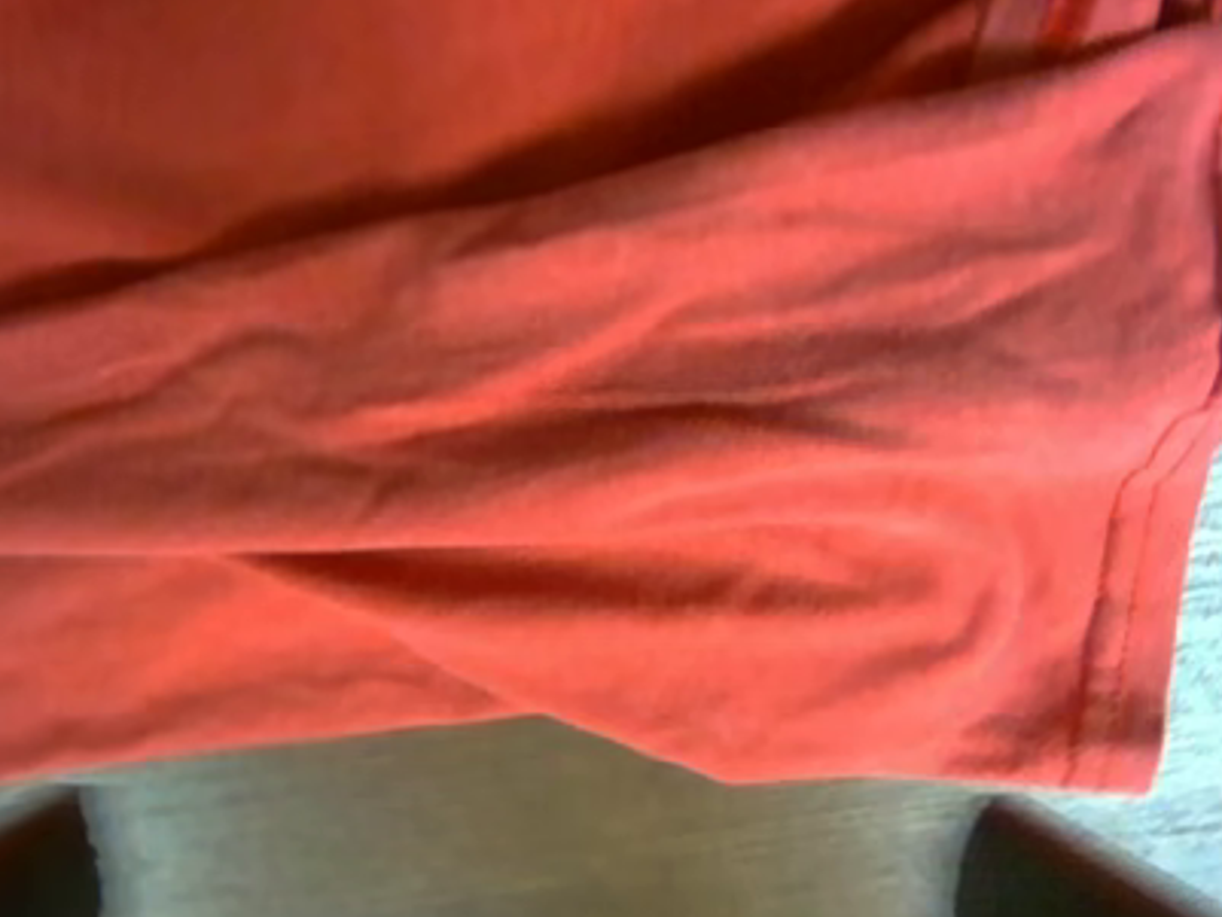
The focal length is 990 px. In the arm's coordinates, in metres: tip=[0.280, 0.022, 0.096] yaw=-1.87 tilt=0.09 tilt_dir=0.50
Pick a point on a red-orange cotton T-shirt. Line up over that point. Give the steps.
Red-orange cotton T-shirt: at (281, 339)
Spot straight below the gripper: (564, 465)
Error right in the picture ≈ -0.055 m
Error up in the picture ≈ 0.023 m
Picture right, in the arm's axes = (cos(yaw), sin(yaw)) = (cos(-1.87), sin(-1.87)) = (-0.295, -0.956)
Picture up, in the arm's axes = (-sin(yaw), cos(yaw)) = (0.956, -0.295)
Move = error right × picture right + error up × picture up = -0.055 × (-0.295, -0.956) + 0.023 × (0.956, -0.295) = (0.038, 0.046) m
Target = tip + move = (0.280, 0.022) + (0.038, 0.046) = (0.318, 0.068) m
Distance to move = √(0.038² + 0.046²) = 0.060 m
Lined up to begin with (within 0.02 m)? 0.060 ≥ 0.02, so no
